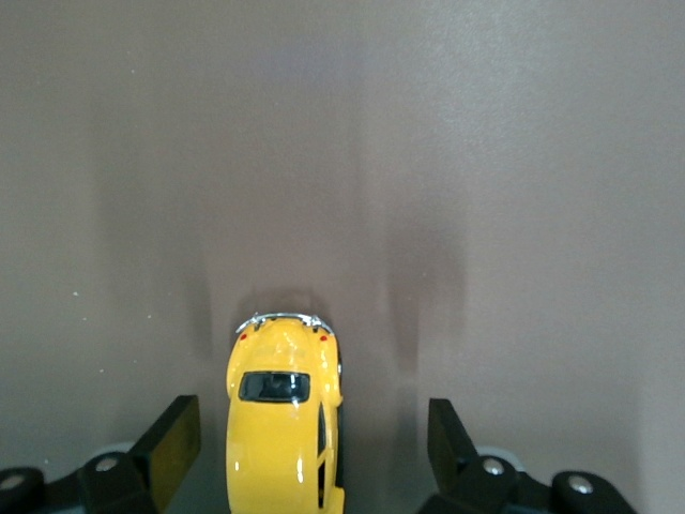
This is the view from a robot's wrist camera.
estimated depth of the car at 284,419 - 15.0 cm
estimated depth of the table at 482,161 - 16.9 cm
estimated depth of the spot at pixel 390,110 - 17.0 cm
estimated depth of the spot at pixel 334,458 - 16.7 cm
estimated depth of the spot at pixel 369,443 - 18.3 cm
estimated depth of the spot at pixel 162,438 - 12.1 cm
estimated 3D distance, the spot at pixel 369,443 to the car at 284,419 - 5.3 cm
